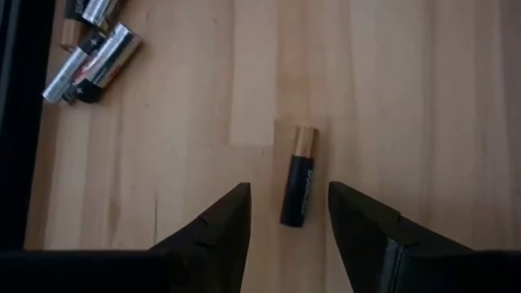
If the smaller battery near column 106, row 15 tows the black-and-copper cylindrical battery near column 303, row 162 behind it, which way is the pair heading in the image, left or right?
1: right 2: left
-> 2
From the camera's view, can you rule out the black-and-copper cylindrical battery near column 303, row 162 being to the left of the smaller battery near column 106, row 15?
1: no 2: yes
-> 2
